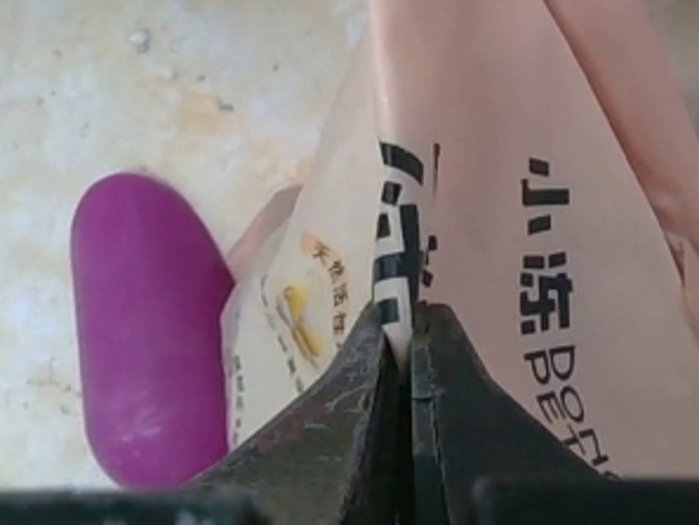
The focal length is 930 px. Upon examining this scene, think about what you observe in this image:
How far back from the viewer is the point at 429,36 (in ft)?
0.465

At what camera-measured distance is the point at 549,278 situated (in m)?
0.175

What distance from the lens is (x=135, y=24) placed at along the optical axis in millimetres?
347

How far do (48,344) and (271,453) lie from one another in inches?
10.97

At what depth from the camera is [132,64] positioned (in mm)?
346

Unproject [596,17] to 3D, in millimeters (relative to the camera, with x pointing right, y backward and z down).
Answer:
(51, -184, -50)

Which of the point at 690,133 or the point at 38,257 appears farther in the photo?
the point at 38,257

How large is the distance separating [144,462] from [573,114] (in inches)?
7.36

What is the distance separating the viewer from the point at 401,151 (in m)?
0.135

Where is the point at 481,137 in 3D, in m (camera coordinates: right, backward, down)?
(0.023, -0.157, -0.021)

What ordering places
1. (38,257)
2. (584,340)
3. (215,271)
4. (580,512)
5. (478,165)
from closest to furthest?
(580,512), (478,165), (584,340), (215,271), (38,257)

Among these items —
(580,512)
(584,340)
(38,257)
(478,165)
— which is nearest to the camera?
(580,512)

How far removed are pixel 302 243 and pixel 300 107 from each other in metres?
0.157

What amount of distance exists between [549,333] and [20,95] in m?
0.256

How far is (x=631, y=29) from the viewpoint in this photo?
0.188m

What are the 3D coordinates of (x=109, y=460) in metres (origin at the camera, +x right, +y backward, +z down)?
(-0.076, -0.307, 0.063)

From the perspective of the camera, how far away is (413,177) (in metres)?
0.136

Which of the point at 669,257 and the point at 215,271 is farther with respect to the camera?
the point at 215,271

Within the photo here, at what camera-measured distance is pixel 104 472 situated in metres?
0.313

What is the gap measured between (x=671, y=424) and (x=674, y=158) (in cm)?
5.8

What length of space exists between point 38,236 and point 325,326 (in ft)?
0.702

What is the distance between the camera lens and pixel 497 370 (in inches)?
6.44

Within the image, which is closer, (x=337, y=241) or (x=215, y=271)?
(x=337, y=241)
